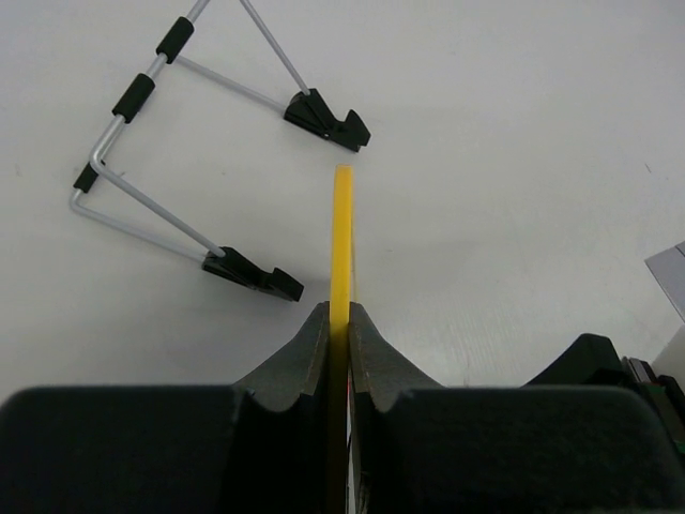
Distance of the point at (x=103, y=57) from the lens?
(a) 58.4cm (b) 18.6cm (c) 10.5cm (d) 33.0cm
d
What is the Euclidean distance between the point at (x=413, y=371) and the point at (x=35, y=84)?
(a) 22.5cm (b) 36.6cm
b
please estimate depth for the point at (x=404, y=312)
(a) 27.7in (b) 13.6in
b
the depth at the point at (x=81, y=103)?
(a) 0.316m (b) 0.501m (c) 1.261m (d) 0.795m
a
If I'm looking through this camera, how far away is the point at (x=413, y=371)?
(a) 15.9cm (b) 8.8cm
b
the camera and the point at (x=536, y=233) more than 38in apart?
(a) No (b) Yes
a
